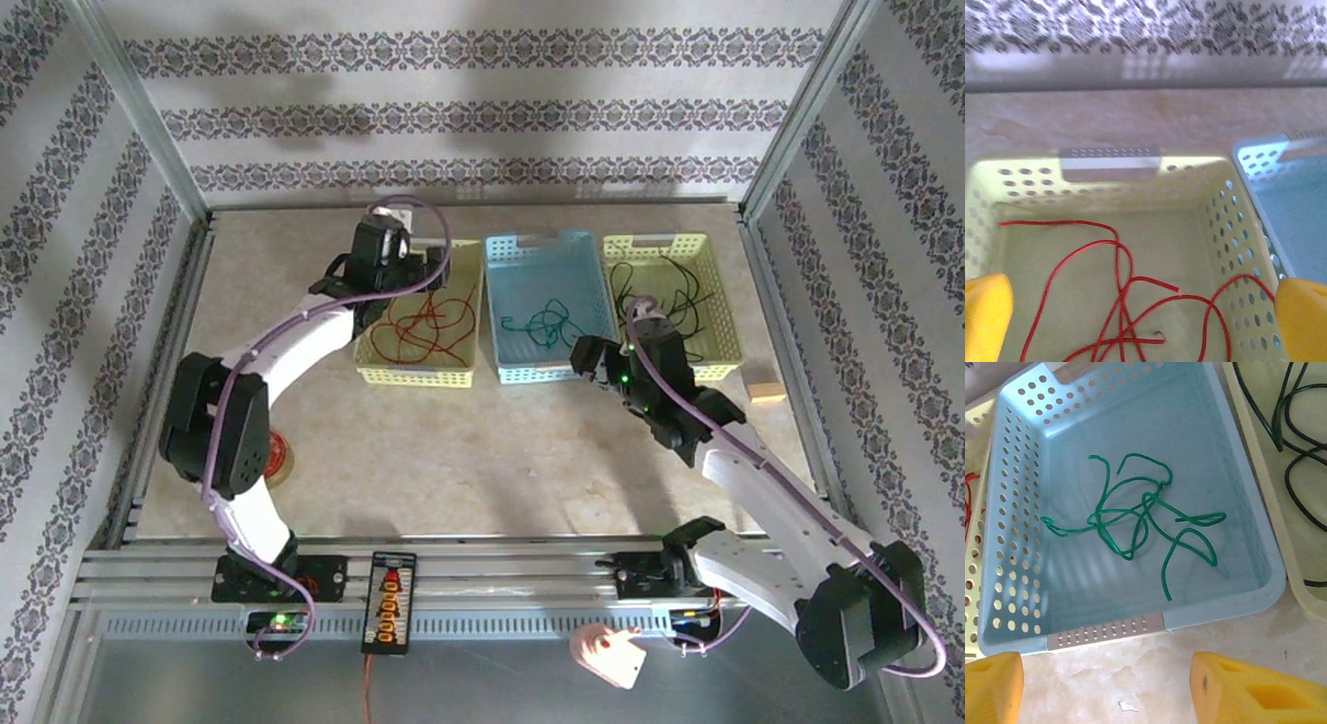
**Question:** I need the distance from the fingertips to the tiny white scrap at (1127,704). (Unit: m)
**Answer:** 0.175

